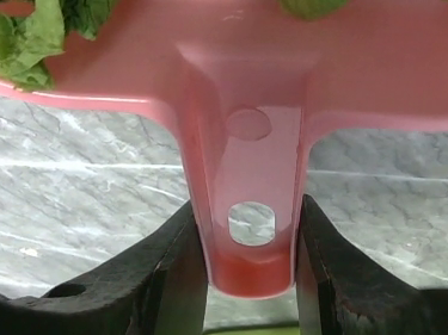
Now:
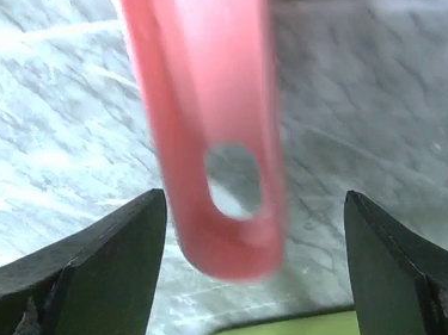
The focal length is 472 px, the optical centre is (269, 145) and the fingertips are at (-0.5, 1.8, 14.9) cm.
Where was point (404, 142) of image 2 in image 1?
[385, 241]
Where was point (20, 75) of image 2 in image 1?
[79, 184]
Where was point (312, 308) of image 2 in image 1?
[289, 321]
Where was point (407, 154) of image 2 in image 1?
[386, 247]
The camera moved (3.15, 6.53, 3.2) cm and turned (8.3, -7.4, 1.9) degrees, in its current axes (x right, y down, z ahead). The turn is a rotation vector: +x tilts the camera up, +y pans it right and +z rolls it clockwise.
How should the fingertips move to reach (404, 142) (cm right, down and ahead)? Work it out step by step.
Match in image 1: (385, 241)
Lens distortion: small
Without the rotation = (385, 241) rotated by (-8.3, 7.4, -1.9) degrees = (463, 316)
Disparity in y = 316 − 142 = 174 px
Pixels from centre = 316 − 145 = 171 px
Depth = (focal length × move down − pixels from centre × move ahead) ÷ disparity = (472 × 6.53 − 171 × 3.2) ÷ 174 = (3082.16 − 547.2) ÷ 174 = 2534.96 ÷ 174 = 14.6 cm
Right of the camera = (x − centre x) × depth ÷ focal length = (404 − 269) × 14.6 ÷ 472 = 4.2 cm
Down from the camera = (y − centre y) × depth ÷ focal length = (142 − 145) × 14.6 ÷ 472 = -0.1 cm
Offset = (right, down, depth) − fingertips = (4.2, -0.1, 14.6) − (-0.5, 1.8, 14.9) = (4.7, -1.9, -0.3) cm
Between the fingers? maybe
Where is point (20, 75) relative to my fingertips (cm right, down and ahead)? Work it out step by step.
Match in image 1: (79, 184)
Lens distortion: small
Without the rotation = (79, 184) rotated by (-8.3, 7.4, -1.9) degrees = (146, 256)
Disparity in y = 256 − 75 = 181 px
Pixels from centre = 256 − 145 = 111 px
Depth = (focal length × move down − pixels from centre × move ahead) ÷ disparity = (472 × 6.53 − 111 × 3.2) ÷ 181 = (3082.16 − 355.2) ÷ 181 = 2726.96 ÷ 181 = 15.1 cm
Right of the camera = (x − centre x) × depth ÷ focal length = (20 − 269) × 15.1 ÷ 472 = -8.0 cm
Down from the camera = (y − centre y) × depth ÷ focal length = (75 − 145) × 15.1 ÷ 472 = -2.2 cm
Offset = (right, down, depth) − fingertips = (-8.0, -2.2, 15.1) − (-0.5, 1.8, 14.9) = (-7.5, -4.0, 0.2) cm
Between the fingers? no
